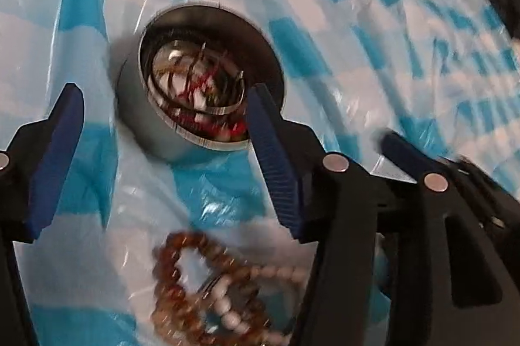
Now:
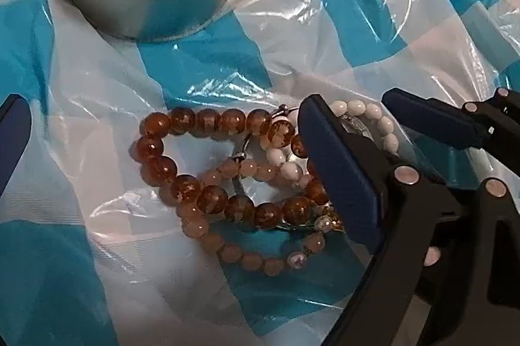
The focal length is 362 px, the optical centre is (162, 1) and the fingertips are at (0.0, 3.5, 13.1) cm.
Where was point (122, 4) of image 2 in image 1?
[166, 135]
